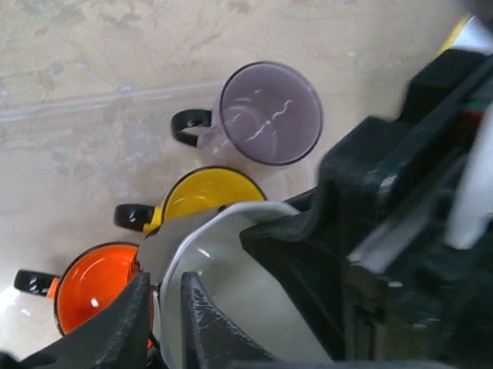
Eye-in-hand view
Question: How deep is the yellow mug @ x=206, y=188 relative to the fingertips, in the gripper's pointing direction (m)?
Answer: 0.161 meters

Question: For the next grasp on the yellow mug @ x=206, y=188, shift left or shift right?
Answer: right

